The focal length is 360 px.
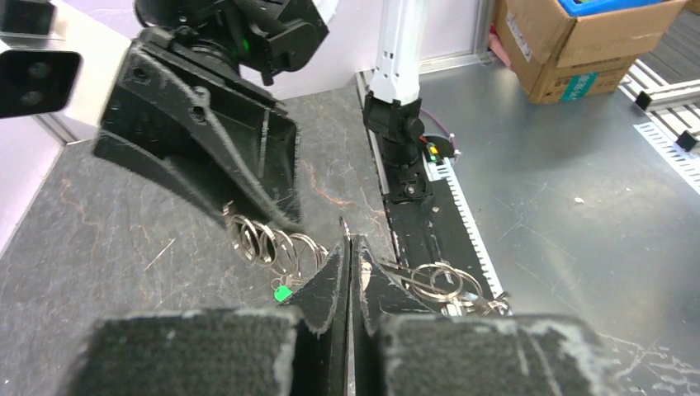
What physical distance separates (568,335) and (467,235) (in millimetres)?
533

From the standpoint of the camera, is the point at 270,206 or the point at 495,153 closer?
the point at 270,206

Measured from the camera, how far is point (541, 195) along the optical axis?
569 millimetres

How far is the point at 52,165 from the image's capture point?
2.607 ft

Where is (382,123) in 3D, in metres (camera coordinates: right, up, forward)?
(0.041, 0.116, 0.544)

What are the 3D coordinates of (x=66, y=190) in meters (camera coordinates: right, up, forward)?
(-0.604, 0.019, 0.737)

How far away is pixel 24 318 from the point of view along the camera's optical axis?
56.0cm

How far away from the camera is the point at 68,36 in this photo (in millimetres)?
182

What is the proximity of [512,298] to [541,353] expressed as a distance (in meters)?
0.500

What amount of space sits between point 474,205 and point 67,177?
835 mm

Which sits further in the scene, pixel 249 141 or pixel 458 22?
pixel 458 22

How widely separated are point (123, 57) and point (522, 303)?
49.4cm

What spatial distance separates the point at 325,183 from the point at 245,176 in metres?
0.464

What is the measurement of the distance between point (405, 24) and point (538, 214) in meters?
0.344

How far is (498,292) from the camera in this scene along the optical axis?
1.586 ft

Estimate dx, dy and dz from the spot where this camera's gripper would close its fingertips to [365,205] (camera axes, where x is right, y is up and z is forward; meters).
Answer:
(0.018, 0.009, 0.460)

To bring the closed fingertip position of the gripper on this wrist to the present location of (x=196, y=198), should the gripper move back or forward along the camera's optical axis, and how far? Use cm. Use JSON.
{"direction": "forward", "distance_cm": 5.2}

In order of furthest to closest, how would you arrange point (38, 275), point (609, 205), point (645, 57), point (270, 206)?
point (645, 57)
point (38, 275)
point (609, 205)
point (270, 206)

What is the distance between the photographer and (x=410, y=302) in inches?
3.28

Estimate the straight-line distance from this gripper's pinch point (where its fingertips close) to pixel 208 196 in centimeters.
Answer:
9.9

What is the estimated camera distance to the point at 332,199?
2.053ft

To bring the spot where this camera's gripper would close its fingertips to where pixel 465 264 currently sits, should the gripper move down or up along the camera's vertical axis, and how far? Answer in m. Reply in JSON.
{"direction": "down", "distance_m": 0.075}

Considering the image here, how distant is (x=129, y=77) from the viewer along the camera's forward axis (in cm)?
18.0

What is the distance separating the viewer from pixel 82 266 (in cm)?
60.7

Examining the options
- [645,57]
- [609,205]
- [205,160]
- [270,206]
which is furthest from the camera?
[645,57]

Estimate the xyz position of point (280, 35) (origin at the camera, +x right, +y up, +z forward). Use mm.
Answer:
(-59, 129, 280)

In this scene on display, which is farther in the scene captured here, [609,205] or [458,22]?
[458,22]
